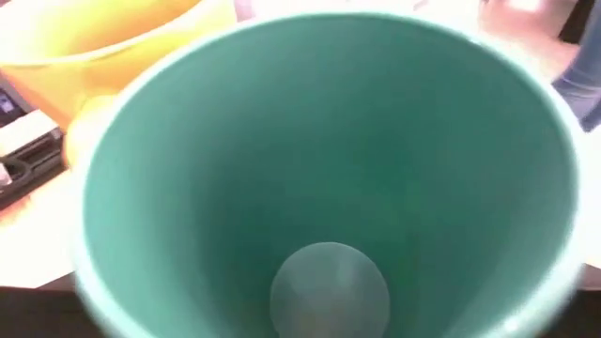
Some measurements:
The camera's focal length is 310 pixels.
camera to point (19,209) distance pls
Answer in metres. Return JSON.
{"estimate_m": 0.371}
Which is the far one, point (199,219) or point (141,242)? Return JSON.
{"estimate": "point (199,219)"}
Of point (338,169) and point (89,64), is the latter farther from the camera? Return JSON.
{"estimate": false}
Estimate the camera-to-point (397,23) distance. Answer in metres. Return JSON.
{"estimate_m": 0.070}
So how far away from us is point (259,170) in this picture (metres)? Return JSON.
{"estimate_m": 0.100}
